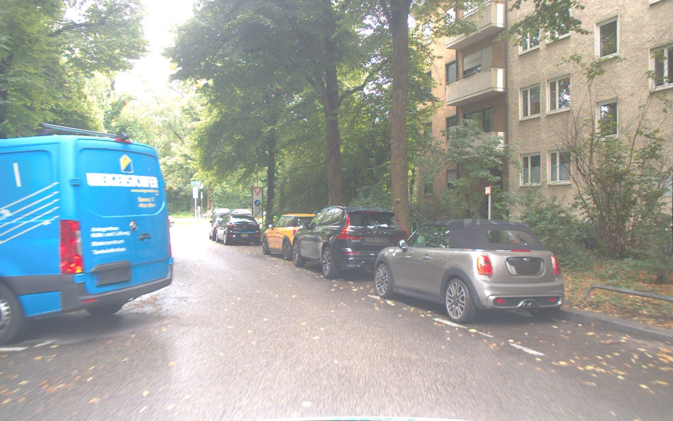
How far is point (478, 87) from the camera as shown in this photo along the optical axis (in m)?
26.8

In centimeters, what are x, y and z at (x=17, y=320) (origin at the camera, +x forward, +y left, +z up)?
(633, 363, -121)

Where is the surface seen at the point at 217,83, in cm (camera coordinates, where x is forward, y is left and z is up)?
(2165, 477, 450)

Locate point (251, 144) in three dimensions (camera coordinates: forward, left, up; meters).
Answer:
(32.52, 5.19, 3.40)

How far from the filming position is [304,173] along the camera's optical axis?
28.7 m

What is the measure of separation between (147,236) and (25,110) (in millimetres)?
20346

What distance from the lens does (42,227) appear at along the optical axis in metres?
6.23

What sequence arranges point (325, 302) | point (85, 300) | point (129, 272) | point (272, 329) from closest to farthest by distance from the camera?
point (85, 300)
point (129, 272)
point (272, 329)
point (325, 302)

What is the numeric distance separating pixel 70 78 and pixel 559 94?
25.8m

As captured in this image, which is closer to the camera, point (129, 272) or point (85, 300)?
point (85, 300)

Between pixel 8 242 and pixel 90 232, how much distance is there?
37.4 inches

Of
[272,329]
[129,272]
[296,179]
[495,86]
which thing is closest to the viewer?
[129,272]

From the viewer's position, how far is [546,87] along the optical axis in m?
23.3

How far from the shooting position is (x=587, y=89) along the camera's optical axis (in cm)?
2142

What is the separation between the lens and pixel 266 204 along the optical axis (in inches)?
1317

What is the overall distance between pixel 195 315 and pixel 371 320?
2545 millimetres

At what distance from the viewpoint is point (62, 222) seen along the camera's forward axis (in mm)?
6198

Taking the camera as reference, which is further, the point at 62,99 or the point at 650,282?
the point at 62,99

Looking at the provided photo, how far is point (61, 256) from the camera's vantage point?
20.4 feet

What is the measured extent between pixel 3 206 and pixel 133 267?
1556 millimetres

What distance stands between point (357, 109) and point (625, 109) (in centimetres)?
1111

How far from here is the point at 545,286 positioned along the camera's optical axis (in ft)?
26.1

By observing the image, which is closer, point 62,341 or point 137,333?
point 62,341
